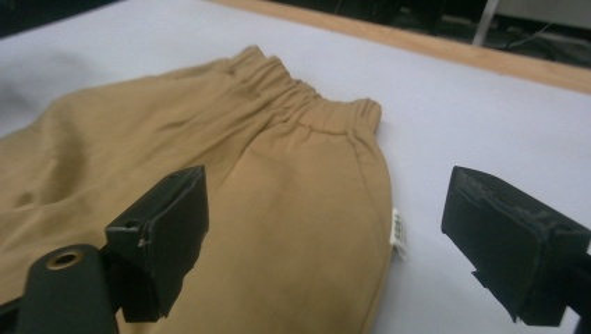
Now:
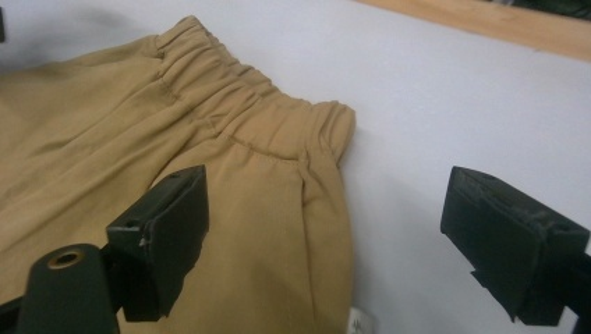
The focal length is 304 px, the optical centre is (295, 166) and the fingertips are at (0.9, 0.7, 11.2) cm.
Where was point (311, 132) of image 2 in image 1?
[354, 115]
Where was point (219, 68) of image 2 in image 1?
[285, 78]
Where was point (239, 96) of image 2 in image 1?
[299, 96]
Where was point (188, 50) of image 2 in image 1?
[266, 64]
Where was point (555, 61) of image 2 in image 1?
[513, 82]
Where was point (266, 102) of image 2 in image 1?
[318, 101]
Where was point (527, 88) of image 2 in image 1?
[496, 98]
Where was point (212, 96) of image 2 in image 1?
[282, 95]
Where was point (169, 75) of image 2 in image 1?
[254, 80]
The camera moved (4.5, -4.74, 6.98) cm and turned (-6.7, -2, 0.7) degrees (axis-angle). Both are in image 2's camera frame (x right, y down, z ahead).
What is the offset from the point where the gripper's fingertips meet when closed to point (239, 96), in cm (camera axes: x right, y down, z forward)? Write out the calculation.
Same point in image 1: (299, 96)
Lens distortion: small
With the camera's turn undone = (299, 96) rotated by (6.7, 2, -0.7) degrees = (309, 57)
Disparity in x = 309 - 239 = 70 px
Pixels from centre = 309 - 295 = 14 px
Depth = (focal length × move right - pixels from centre × move ahead) / disparity = (304 × 4.5 - 14 × 6.98) / 70 = (1368 - 97.72) / 70 = 1270.28 / 70 = 18.1 cm
Right of the camera = (x - centre x) × depth / focal length = (239 - 295) × 18.1 / 304 = -3.3 cm
Down from the camera = (y - centre y) × depth / focal length = (96 - 166) × 18.1 / 304 = -4.2 cm
From the fingertips = (right, down, depth) - fingertips = (-3.3, -4.2, 18.1) - (0.9, 0.7, 11.2) = (-4.2, -4.9, 6.9) cm
Would the fingertips close on that exact spot? no
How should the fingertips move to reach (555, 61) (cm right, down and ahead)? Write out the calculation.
Same point in image 1: (513, 82)
Lens distortion: small
With the camera's turn undone = (513, 82) rotated by (6.7, 2, -0.7) degrees = (538, 36)
Disparity in y = 36 - 61 = -25 px
Pixels from centre = 36 - 166 = -130 px
Depth = (focal length × move down - pixels from centre × move ahead) / disparity = (304 × (-4.74) - (-130) × 6.98) / (-25) = (-1440.96 - (-907.4)) / (-25) = -533.56 / (-25) = 21.3 cm
Right of the camera ≈ 18.4 cm
Down from the camera ≈ -7.4 cm
From the fingertips = (right, down, depth) - fingertips = (18.4, -7.4, 21.3) - (0.9, 0.7, 11.2) = (17.5, -8.1, 10.1) cm
Would the fingertips close on that exact spot? no
